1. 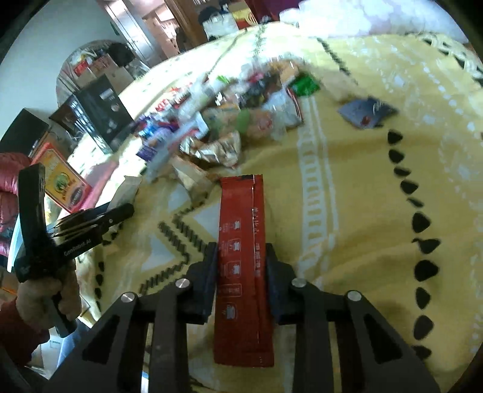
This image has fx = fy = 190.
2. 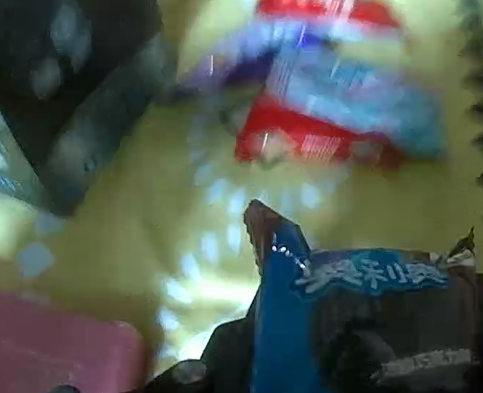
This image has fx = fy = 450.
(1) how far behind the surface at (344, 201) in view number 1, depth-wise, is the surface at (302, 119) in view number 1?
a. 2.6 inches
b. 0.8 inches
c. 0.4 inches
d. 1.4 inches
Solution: a
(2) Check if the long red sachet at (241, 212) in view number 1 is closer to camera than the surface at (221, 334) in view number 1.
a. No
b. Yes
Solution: a
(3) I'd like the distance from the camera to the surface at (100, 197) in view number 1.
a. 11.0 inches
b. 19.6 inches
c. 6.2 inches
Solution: a
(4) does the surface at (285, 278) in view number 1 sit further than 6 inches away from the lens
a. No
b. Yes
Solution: a
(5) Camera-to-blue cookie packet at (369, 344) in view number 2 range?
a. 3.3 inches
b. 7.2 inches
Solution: a
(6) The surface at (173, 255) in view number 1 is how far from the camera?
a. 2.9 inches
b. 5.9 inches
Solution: b
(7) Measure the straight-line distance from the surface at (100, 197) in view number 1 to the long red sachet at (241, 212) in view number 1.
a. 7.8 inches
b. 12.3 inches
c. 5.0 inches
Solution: b
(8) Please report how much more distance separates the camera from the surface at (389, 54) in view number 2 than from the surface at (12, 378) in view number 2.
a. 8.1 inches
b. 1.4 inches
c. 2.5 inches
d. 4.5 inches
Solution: c
